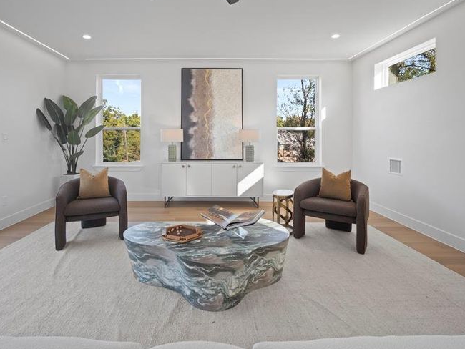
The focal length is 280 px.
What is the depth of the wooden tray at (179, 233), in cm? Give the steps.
Endpoints: (163, 233), (202, 233)
Actual span: about 32.9 cm
Span in pixels = 202 - 163 = 39 px
Distance from the camera = focal length * actual span / span in pixels = 280 * 32.9 / 39 = 236.2 cm
